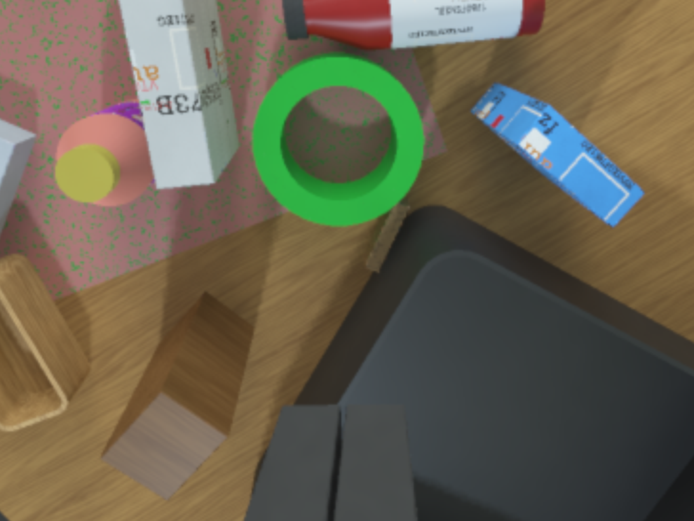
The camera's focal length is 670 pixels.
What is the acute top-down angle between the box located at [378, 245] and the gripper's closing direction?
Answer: Approximately 64 degrees.
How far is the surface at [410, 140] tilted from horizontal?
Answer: Approximately 0 degrees.
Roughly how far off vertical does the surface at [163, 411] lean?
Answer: Approximately 89 degrees.
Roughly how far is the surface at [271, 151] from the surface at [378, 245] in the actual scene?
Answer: Approximately 0.106 meters.
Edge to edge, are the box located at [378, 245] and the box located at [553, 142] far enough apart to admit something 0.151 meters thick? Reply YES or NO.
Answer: NO.
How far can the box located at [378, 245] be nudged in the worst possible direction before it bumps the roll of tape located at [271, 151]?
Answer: Approximately 0.005 meters.
